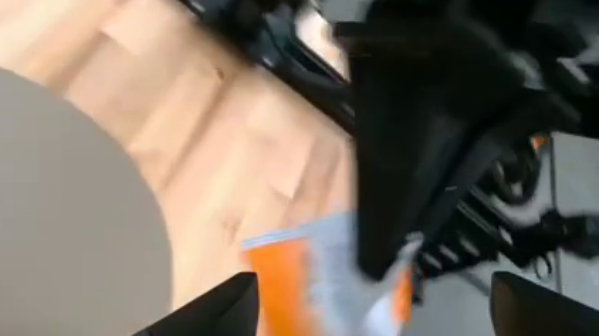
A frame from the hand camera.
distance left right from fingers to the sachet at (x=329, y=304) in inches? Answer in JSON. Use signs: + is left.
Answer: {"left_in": 0.5}
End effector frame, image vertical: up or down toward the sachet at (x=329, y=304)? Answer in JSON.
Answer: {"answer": "down"}
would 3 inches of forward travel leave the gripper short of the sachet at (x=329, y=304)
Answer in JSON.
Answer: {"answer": false}
